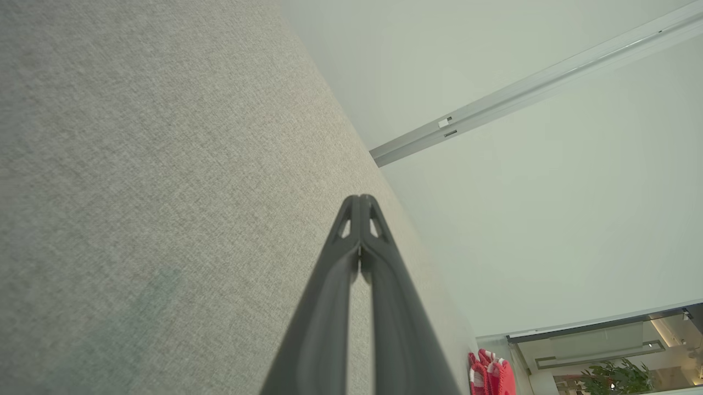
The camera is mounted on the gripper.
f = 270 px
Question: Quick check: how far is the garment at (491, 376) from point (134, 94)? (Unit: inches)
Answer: Best guess: 22.6 in.

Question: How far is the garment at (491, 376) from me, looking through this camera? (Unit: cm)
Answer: Maybe 42.6 cm.

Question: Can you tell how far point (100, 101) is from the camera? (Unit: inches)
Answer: 4.8 in, roughly.

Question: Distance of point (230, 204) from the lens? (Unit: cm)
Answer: Estimated at 16.7 cm.

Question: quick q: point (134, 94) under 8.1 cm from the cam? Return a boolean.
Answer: false

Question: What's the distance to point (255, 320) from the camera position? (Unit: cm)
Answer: Maybe 15.6 cm.

